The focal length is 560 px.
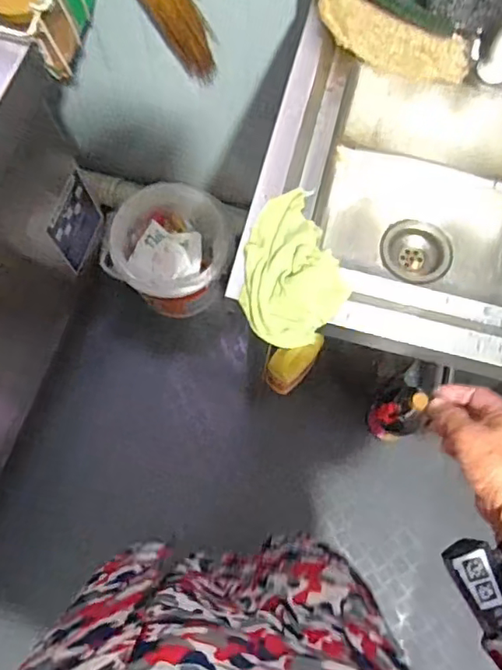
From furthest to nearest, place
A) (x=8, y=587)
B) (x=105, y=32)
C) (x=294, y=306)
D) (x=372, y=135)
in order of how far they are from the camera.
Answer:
(x=8, y=587)
(x=105, y=32)
(x=372, y=135)
(x=294, y=306)

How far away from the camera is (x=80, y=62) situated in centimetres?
113.8

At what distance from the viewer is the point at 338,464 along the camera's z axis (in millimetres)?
1278

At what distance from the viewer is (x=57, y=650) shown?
0.402 metres

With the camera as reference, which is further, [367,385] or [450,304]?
[367,385]

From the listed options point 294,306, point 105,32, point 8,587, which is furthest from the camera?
point 8,587

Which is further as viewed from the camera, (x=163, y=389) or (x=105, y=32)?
(x=163, y=389)

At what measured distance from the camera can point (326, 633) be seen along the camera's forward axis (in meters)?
0.557

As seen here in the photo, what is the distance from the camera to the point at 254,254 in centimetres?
63.7

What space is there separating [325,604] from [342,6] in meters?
0.728

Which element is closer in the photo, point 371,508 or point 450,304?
point 450,304

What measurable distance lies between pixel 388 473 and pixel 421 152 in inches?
27.98

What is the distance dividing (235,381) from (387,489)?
1.412 feet

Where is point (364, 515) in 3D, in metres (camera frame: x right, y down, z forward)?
(0.258, 0.409, 1.271)

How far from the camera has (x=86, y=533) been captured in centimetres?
129.2

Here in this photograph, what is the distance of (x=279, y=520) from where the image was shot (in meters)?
1.307

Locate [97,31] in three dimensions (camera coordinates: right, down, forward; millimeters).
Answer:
(-293, -581, 1059)

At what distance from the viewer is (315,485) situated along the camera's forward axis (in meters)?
1.293

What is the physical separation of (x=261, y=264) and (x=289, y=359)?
57.7 cm

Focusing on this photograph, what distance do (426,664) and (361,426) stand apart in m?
0.508

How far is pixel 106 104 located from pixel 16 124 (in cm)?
53.5

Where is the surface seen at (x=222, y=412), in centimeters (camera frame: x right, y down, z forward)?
(-7.0, 18.7, 136.0)

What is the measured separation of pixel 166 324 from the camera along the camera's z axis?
134.8 centimetres
